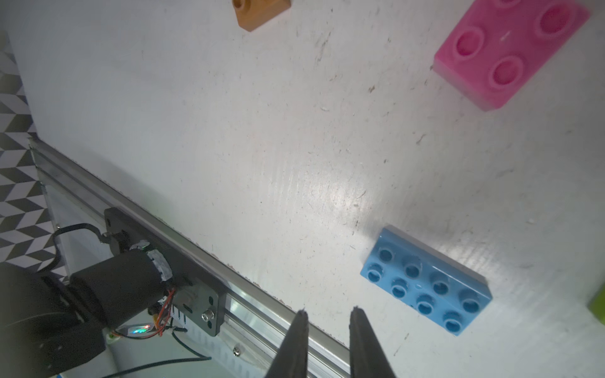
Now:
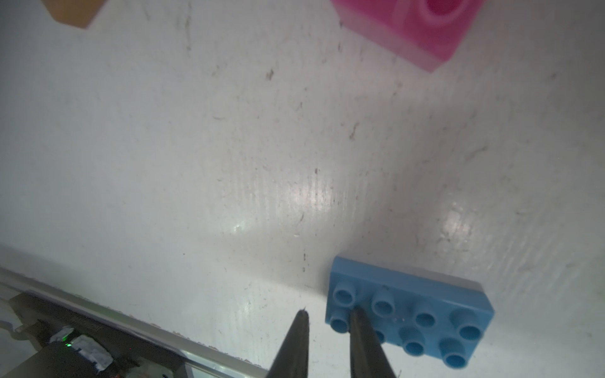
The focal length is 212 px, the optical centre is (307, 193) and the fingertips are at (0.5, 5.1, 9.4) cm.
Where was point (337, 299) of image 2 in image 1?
[378, 256]
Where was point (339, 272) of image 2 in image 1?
[383, 239]
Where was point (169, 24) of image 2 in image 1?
[310, 42]
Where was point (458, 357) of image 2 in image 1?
[456, 324]
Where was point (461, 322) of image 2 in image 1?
[467, 297]
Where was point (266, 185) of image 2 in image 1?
[344, 163]
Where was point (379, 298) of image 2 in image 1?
[411, 264]
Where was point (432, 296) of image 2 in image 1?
[448, 275]
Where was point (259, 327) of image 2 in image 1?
[301, 273]
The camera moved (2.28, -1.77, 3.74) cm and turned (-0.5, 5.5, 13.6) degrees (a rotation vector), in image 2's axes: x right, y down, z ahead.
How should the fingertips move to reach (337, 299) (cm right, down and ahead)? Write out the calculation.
In image 1: (378, 256)
Lens distortion: small
Without the rotation = (378, 256) rotated by (0.5, -5.5, -13.6) degrees = (368, 237)
Disparity in y = 237 − 299 = -62 px
Pixels from centre = 237 − 193 = 44 px
Depth = (focal length × move down − pixels from centre × move ahead) / disparity = (212 × (-1.77) − 44 × 3.74) / (-62) = (-375.24 − 164.56) / (-62) = -539.8 / (-62) = 8.7 cm
Right of the camera ≈ 1.2 cm
Down from the camera ≈ 4.1 cm
Offset = (right, down, depth) − fingertips = (1.2, 4.1, 8.7) − (0.5, 5.1, 9.4) = (0.7, -1.0, -0.7) cm
Is that point where the fingertips would close? maybe
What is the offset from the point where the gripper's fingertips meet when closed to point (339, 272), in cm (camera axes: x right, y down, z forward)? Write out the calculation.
In image 1: (383, 239)
Lens distortion: small
Without the rotation = (383, 239) rotated by (0.5, -5.5, -13.6) degrees = (369, 220)
Disparity in y = 220 − 272 = -52 px
Pixels from centre = 220 − 193 = 27 px
Depth = (focal length × move down − pixels from centre × move ahead) / disparity = (212 × (-1.77) − 27 × 3.74) / (-52) = (-375.24 − 100.98) / (-52) = -476.22 / (-52) = 9.2 cm
Right of the camera ≈ 1.3 cm
Down from the camera ≈ 3.2 cm
Offset = (right, down, depth) − fingertips = (1.3, 3.2, 9.2) − (0.5, 5.1, 9.4) = (0.8, -1.9, -0.2) cm
Is that point where the fingertips would close? no
